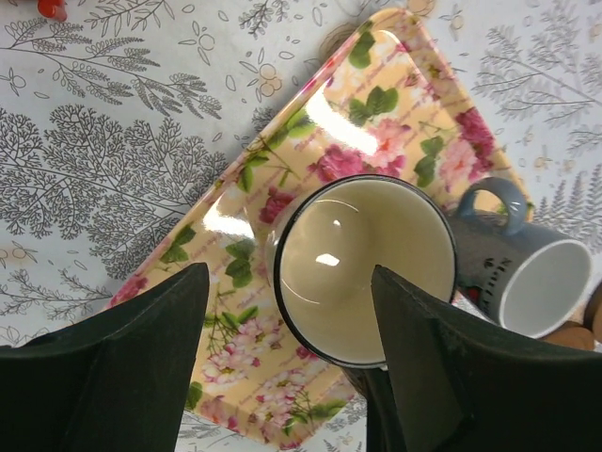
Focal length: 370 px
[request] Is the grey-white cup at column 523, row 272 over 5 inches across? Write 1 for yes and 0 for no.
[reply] 0
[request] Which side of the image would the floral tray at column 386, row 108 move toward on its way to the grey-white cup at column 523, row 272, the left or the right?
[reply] Right.
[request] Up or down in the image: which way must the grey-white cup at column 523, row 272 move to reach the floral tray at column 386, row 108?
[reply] Up.
